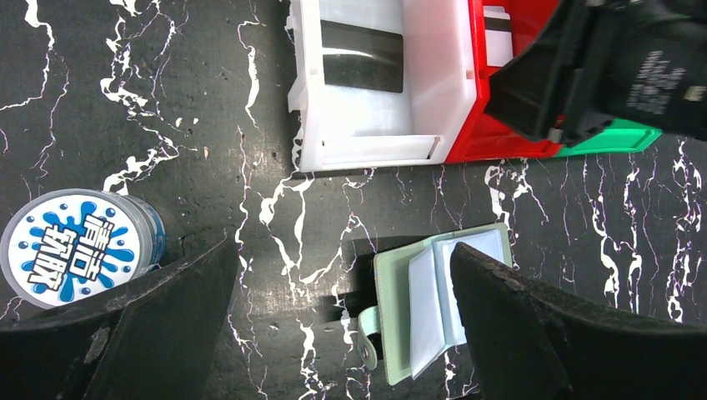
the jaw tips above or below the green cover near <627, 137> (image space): below
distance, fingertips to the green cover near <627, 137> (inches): 14.0
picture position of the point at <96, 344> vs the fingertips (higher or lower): lower
